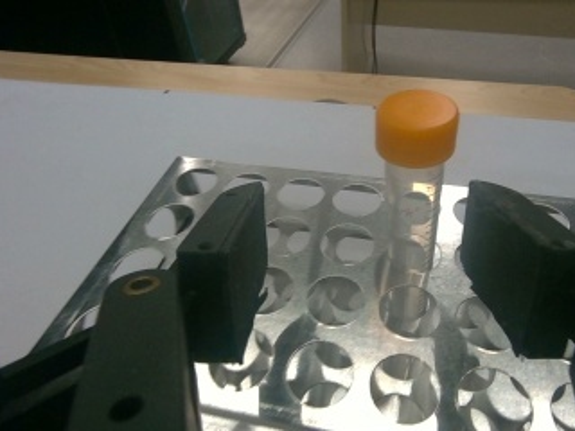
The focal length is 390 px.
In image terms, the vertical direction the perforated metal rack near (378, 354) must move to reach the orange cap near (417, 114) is up.
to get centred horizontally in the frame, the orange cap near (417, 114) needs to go left.
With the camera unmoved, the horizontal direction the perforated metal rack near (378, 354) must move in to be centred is left.
